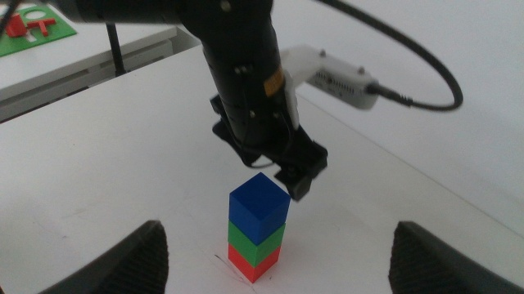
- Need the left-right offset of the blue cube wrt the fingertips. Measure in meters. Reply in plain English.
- The left/right gap between the gripper fingers and the blue cube measures 0.009 m left.
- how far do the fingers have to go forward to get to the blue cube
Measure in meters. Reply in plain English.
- The approach depth from the fingertips to the blue cube is about 0.249 m.
